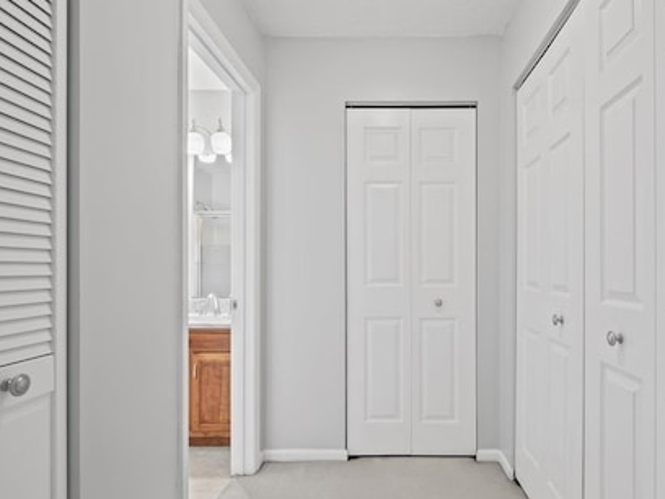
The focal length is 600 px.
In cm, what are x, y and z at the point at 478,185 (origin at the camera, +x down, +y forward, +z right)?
(-39, 356, 88)

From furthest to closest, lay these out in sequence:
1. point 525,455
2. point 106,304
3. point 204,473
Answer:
point 204,473, point 525,455, point 106,304

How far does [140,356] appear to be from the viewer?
6.14 ft

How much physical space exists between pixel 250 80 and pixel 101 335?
2032 millimetres

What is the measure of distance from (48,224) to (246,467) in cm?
234

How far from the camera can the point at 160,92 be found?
205cm

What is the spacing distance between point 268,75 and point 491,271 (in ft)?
5.84

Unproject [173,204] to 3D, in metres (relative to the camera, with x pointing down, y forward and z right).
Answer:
(-0.15, 2.15, -0.54)

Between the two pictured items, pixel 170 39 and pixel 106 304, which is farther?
pixel 170 39

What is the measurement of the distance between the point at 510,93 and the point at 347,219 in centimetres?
118

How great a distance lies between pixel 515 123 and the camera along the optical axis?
124 inches

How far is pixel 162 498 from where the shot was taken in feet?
6.66

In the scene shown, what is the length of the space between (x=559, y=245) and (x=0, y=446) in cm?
193

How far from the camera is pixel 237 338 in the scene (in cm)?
341

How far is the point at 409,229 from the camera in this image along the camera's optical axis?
11.9 ft

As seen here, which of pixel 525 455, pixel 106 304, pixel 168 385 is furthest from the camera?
pixel 525 455

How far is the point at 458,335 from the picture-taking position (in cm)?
358

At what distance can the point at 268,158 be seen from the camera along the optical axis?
12.0ft

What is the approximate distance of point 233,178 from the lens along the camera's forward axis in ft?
11.3

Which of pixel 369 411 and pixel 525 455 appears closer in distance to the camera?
pixel 525 455

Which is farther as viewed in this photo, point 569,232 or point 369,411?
point 369,411

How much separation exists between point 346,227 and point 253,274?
25.1 inches

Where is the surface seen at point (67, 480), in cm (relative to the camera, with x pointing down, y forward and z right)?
(56, 148, -63)
